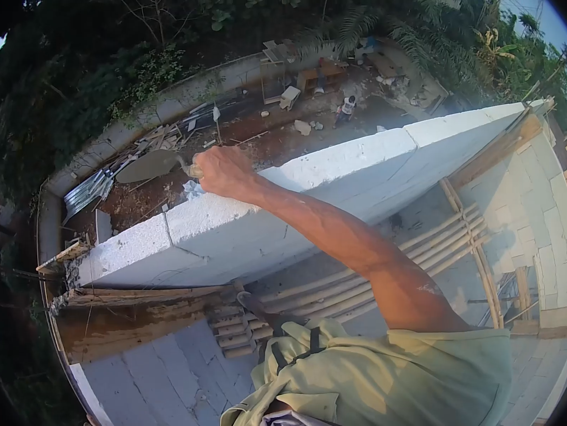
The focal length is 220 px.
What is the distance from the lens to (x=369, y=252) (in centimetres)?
30.3

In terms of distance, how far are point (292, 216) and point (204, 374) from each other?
107.5cm

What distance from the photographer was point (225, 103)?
7.126 meters

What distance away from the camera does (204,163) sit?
0.362 meters

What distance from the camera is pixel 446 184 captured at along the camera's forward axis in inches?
69.19

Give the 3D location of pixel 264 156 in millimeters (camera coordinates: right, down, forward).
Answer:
(-606, -1818, 6909)

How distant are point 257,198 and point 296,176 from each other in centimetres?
10.2

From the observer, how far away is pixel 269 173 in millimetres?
414

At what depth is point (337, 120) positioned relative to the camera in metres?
7.928

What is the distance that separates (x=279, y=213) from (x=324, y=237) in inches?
3.17

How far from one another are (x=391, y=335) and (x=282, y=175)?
32.8 cm

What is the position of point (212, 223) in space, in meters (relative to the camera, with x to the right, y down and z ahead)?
(-0.127, 0.018, 0.379)

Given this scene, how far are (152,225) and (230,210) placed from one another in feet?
0.537

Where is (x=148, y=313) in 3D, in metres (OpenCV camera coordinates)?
(-0.544, 0.400, 0.686)

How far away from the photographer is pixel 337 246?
327 millimetres

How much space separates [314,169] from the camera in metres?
0.421

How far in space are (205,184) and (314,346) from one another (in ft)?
1.515

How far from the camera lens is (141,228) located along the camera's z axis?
1.214 ft
